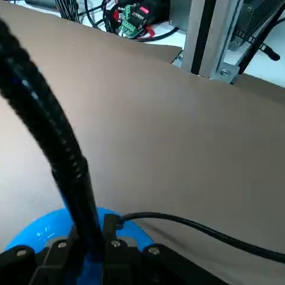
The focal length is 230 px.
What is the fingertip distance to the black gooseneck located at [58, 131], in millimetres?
About 114 mm.
